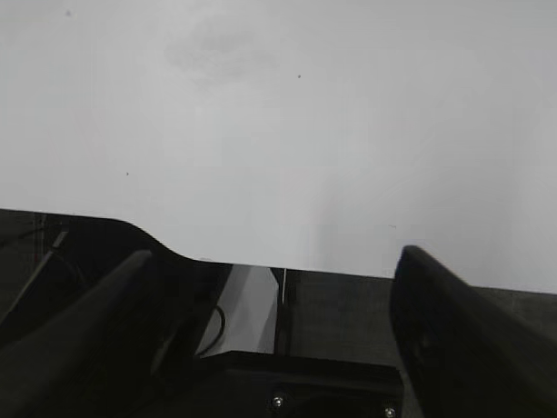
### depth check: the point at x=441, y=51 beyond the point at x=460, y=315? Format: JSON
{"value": true}

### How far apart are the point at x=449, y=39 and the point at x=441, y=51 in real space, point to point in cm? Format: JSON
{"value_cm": 0.9}

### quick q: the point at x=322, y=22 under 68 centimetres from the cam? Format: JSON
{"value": true}

